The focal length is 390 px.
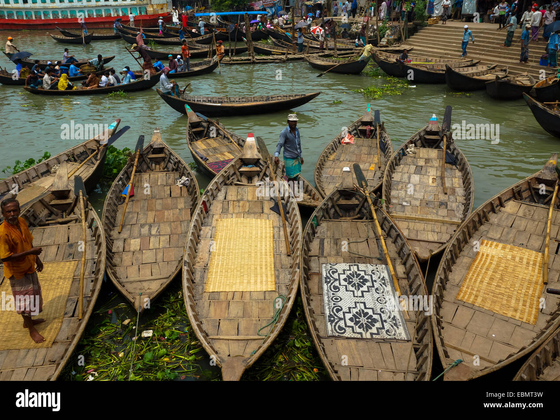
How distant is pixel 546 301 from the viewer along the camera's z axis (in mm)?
5964

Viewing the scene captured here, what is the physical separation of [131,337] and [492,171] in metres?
10.8

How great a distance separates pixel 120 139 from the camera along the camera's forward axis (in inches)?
565

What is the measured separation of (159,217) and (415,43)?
23586 millimetres

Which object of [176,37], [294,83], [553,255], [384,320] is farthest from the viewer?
[176,37]

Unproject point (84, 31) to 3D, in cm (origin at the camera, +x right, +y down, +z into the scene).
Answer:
(-1716, -1570, 3438)

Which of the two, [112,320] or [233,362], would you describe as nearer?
[233,362]

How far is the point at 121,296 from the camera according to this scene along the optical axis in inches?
270

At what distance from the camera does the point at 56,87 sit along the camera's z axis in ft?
62.6

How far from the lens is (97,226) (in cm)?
721

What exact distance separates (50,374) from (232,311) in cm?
243

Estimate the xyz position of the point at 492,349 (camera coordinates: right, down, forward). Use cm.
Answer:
(285, 186, 524)

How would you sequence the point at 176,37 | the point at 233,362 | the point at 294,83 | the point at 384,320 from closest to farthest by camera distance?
the point at 233,362 → the point at 384,320 → the point at 294,83 → the point at 176,37

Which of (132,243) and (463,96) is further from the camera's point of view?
(463,96)

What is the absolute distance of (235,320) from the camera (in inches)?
222

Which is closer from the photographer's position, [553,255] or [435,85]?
[553,255]

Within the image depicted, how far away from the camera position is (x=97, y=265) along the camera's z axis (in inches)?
259

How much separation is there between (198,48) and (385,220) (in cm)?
2580

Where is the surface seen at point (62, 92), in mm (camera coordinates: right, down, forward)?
(-10374, -5593, 18607)

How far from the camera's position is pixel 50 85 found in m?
18.8

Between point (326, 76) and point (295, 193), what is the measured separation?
54.4 feet

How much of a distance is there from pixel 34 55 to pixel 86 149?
24.3m

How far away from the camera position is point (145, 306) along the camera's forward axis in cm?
596
